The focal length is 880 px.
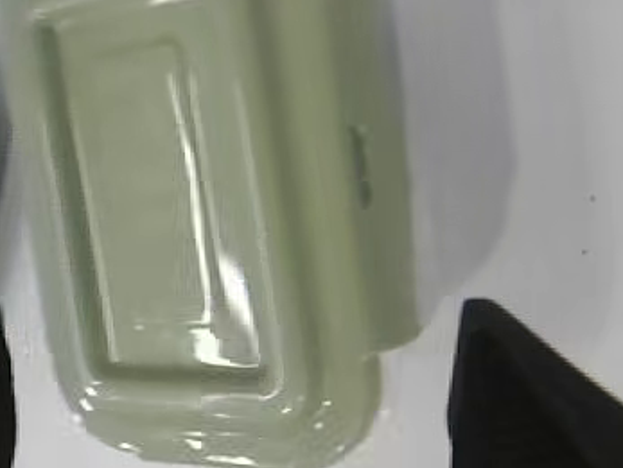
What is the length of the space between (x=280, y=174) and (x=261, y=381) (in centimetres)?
5.2

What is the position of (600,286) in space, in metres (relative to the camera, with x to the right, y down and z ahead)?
(0.071, 0.012, 0.227)

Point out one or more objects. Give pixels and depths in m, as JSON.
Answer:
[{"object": "lunch box", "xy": [203, 164], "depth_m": 0.215}]

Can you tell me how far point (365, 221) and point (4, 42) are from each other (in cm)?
12.0

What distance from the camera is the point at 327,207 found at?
0.203 m

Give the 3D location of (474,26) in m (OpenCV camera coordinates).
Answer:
(0.043, -0.055, 0.234)

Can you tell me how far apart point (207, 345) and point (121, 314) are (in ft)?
0.103

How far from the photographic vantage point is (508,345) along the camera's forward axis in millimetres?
106

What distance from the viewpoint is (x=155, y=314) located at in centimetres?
23.4

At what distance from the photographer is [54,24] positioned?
22.9 cm

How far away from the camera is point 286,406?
0.710 feet

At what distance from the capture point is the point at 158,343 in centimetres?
23.5

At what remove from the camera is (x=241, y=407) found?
0.732 feet

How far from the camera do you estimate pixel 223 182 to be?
0.213m
